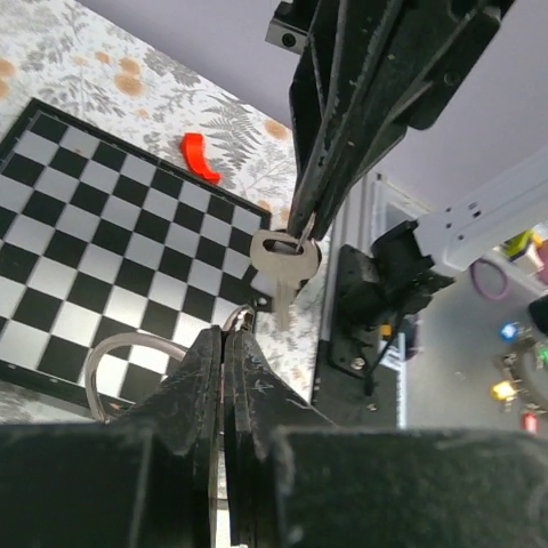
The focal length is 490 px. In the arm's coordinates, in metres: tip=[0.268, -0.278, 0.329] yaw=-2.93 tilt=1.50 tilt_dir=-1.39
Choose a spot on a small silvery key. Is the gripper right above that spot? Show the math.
Small silvery key: pixel (285, 262)
Going straight down, the gripper lands at: (59, 515)
Error right in the picture ≈ 0.018 m
Error up in the picture ≈ 0.032 m
Picture right, in the arm's axes = (cos(yaw), sin(yaw)) = (cos(-2.93), sin(-2.93)) = (-0.978, -0.210)
Picture up, in the arm's axes = (-sin(yaw), cos(yaw)) = (0.210, -0.978)
Move = error right × picture right + error up × picture up = 0.018 × (-0.978, -0.210) + 0.032 × (0.210, -0.978) = (-0.011, -0.035) m
Goal = tip + move = (0.268, -0.278) + (-0.011, -0.035) = (0.257, -0.313) m
Distance to move = √((-0.011)² + (-0.035)²) = 0.037 m
Lined up (within 0.02 m)? 0.037 ≥ 0.02, so no
